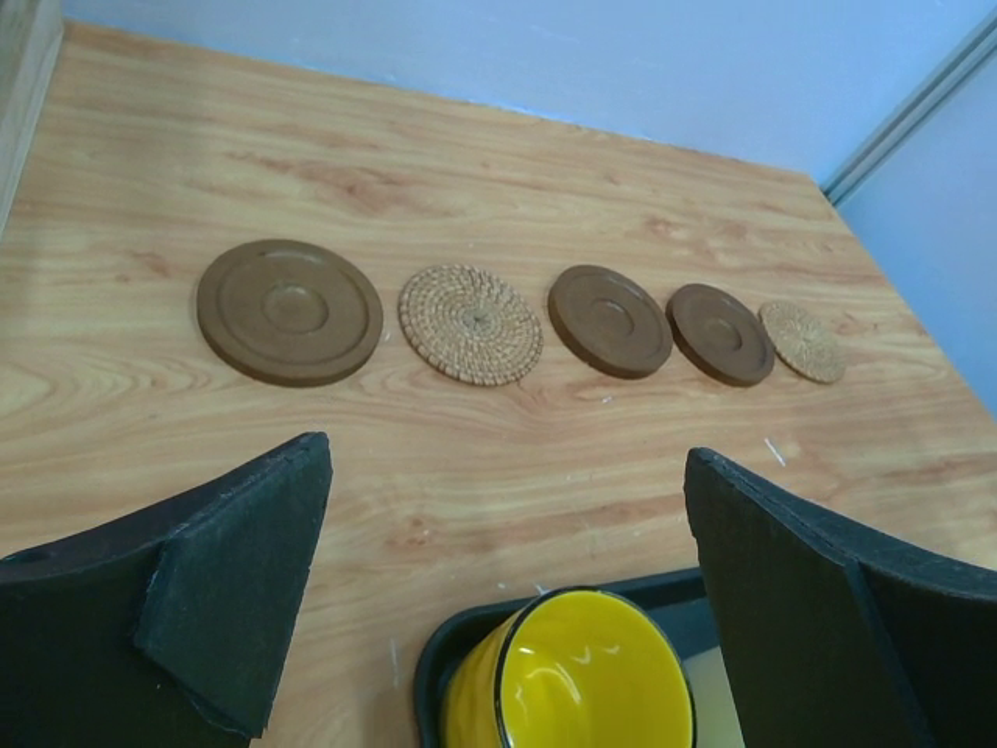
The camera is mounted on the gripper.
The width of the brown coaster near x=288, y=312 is 10.9 cm.
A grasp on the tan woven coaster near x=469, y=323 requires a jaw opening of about 10.6 cm.
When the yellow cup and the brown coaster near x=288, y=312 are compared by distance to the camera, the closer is the yellow cup.
